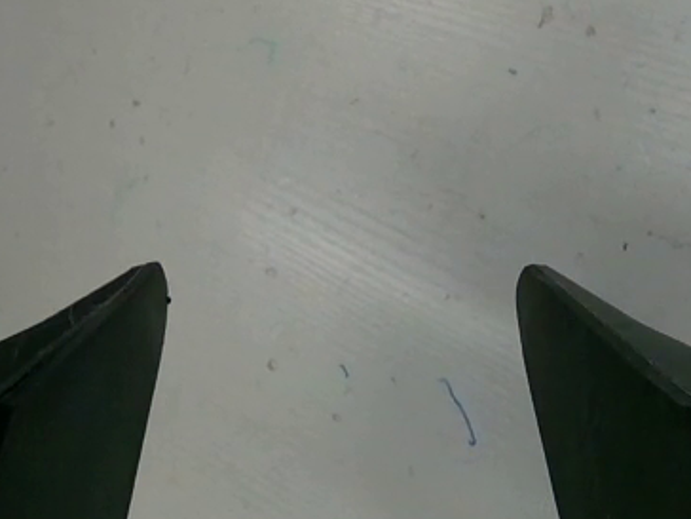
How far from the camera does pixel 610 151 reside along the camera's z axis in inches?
9.10

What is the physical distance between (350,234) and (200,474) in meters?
0.120

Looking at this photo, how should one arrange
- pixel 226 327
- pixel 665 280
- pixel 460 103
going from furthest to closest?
pixel 226 327, pixel 460 103, pixel 665 280

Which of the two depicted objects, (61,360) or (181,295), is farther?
(181,295)

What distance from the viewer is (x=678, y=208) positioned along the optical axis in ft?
0.735

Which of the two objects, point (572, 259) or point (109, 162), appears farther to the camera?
point (109, 162)

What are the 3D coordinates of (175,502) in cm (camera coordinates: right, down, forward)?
(-7.0, 10.0, 31.8)

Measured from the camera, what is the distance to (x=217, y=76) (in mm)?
292

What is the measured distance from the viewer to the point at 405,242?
26.3 centimetres

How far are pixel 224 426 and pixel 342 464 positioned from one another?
52mm

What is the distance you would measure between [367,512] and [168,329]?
0.108 meters

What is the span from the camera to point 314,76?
0.273 m

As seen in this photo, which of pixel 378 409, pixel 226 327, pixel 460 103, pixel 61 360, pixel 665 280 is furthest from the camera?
pixel 226 327

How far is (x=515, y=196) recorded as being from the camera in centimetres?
24.5

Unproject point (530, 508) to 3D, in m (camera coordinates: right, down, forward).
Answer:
(0.061, 0.082, 0.253)

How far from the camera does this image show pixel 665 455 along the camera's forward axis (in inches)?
3.33

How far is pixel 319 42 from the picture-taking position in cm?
27.1

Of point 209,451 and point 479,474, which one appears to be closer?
point 479,474

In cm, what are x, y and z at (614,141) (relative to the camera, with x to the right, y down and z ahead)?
(8.4, -3.7, 23.0)

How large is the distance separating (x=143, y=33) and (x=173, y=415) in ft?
0.523

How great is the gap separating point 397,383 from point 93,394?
0.558ft

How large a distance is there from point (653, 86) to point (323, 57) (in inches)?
4.52

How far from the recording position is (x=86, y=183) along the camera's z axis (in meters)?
0.326
